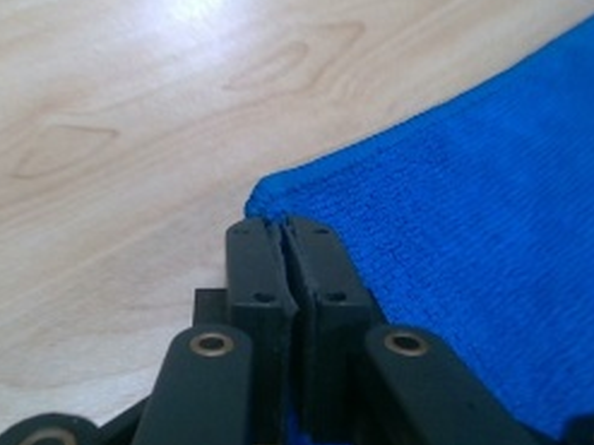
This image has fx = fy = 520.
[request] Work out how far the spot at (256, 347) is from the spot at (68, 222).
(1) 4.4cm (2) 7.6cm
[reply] 2
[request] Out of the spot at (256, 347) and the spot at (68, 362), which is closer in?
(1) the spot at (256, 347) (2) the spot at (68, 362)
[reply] 1
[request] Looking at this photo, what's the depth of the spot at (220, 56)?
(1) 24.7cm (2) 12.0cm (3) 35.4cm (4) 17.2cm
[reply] 4
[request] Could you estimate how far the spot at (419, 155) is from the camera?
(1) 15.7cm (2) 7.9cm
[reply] 1
